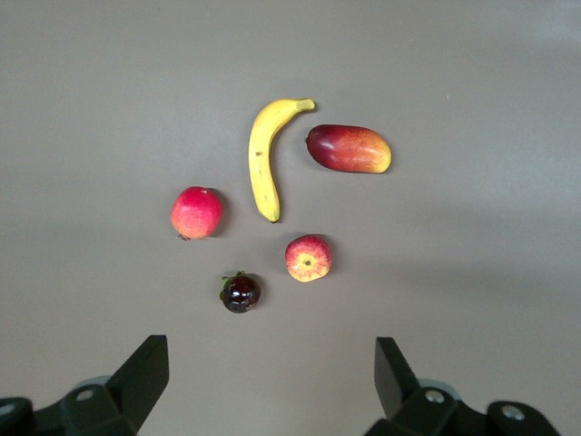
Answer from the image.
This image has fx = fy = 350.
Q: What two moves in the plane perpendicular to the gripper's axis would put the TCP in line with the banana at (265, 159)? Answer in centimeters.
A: Left: 3.1 centimeters, up: 12.3 centimeters
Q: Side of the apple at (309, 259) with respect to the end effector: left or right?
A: Right
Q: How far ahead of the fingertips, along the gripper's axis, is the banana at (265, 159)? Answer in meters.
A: 0.368 meters
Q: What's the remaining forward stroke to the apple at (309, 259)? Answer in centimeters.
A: 33.7 centimeters
